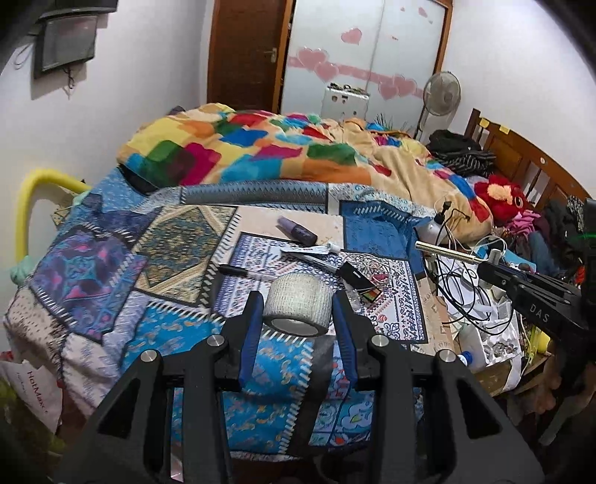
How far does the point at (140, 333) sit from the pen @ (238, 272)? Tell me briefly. Somewhere around 17.5 centimeters.
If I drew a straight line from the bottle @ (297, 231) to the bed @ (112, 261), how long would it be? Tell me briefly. Roughly 33.2 centimeters in a straight line.
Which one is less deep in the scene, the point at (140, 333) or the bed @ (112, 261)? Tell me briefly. The nearer one is the point at (140, 333).
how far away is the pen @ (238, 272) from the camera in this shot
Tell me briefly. 33.2 centimeters, roughly.
